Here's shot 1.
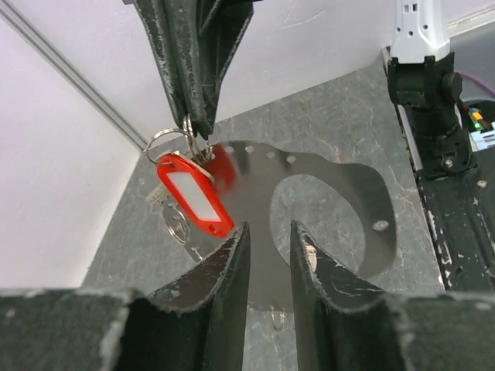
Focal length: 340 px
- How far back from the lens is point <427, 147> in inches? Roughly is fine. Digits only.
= 20
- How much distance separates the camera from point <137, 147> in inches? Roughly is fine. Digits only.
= 41
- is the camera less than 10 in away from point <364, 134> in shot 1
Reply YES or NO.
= NO.
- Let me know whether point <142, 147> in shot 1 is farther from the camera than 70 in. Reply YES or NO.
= NO.
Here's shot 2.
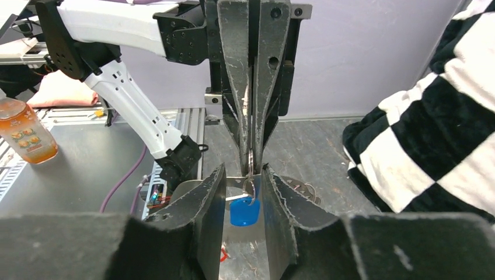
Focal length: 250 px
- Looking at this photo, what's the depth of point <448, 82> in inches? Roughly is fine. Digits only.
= 19
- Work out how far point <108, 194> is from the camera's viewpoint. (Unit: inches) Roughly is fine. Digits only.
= 24
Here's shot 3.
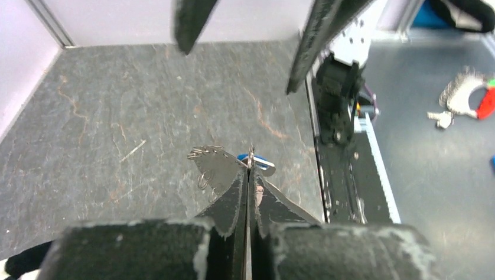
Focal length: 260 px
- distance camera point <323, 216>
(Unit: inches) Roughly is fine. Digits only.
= 18
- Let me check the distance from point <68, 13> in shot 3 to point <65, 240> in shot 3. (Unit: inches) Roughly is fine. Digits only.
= 37
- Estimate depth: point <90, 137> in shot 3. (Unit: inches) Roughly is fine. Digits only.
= 23
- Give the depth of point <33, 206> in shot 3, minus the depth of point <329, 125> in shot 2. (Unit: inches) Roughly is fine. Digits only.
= -12
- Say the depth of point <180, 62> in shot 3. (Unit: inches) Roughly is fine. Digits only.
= 28
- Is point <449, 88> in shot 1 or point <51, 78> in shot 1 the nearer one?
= point <449, 88> in shot 1
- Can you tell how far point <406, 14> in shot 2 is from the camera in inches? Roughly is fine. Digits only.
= 27
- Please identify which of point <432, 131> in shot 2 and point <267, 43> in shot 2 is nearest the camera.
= point <267, 43> in shot 2
